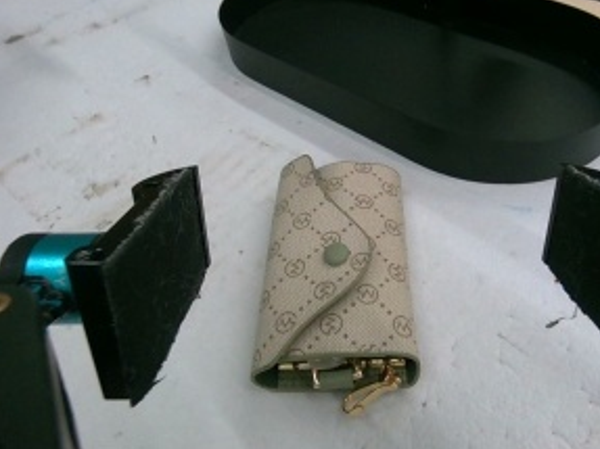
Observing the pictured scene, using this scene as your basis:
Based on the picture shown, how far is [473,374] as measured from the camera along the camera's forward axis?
17.4cm

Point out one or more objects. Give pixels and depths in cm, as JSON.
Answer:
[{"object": "beige key pouch", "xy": [343, 274], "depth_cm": 17.5}]

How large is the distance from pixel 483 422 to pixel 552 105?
197 millimetres

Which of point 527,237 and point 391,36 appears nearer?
point 527,237

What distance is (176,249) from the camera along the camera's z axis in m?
0.093

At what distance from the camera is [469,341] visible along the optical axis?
0.598ft

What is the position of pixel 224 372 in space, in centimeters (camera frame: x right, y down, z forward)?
(-3.0, 6.0, 18.9)

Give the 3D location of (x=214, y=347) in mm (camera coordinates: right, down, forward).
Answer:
(-36, 52, 197)

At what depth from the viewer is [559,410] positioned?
0.160m

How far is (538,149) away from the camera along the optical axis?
212 millimetres

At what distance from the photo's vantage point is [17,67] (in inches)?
15.34

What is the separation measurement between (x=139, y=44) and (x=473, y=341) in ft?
1.147

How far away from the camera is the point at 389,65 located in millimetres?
313

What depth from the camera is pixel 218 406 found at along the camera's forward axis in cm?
18.1

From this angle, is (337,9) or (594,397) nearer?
(594,397)

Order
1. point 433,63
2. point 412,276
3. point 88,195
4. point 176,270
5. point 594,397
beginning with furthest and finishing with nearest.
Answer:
point 433,63 → point 88,195 → point 412,276 → point 594,397 → point 176,270

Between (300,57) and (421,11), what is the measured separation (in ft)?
0.347

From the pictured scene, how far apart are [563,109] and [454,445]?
0.206 metres
